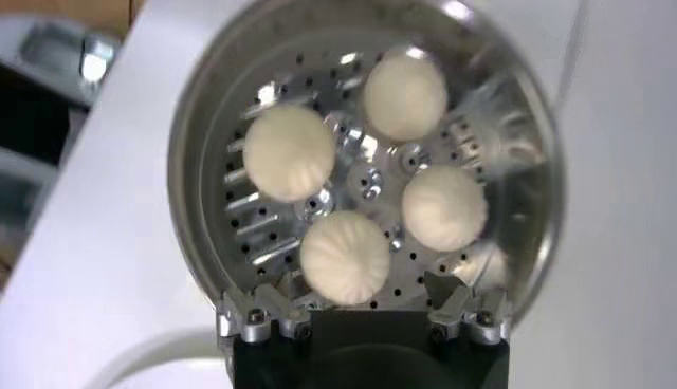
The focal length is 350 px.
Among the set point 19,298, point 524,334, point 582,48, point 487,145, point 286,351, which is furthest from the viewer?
point 582,48

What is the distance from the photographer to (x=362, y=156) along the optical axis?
0.310 meters

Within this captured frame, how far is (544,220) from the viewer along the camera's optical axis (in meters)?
0.265

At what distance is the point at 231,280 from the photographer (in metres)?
0.270

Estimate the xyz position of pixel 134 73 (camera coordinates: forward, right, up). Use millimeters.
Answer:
(418, -253, 149)

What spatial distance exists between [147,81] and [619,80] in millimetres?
612

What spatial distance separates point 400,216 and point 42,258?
0.395 meters

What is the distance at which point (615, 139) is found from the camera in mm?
500

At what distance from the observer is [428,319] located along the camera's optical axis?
0.153 metres

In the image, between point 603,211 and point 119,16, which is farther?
point 119,16

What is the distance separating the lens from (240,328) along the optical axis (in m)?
0.144

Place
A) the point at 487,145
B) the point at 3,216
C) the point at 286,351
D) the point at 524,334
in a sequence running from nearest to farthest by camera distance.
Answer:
1. the point at 286,351
2. the point at 487,145
3. the point at 524,334
4. the point at 3,216

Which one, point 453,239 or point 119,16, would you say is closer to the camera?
point 453,239

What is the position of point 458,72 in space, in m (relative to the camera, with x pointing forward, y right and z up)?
(0.319, 0.107, 0.114)

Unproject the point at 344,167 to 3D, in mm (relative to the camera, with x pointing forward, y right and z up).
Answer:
(308, 2, 25)

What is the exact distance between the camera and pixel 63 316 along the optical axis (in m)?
0.380

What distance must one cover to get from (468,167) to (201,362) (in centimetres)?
34.8

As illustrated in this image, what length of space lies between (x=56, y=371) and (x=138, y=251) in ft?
0.488

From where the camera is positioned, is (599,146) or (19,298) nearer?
(19,298)

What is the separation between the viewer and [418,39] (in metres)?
0.317

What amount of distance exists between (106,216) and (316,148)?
11.64 inches

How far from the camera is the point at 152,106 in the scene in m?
0.419

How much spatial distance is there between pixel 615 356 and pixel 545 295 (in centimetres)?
13.8
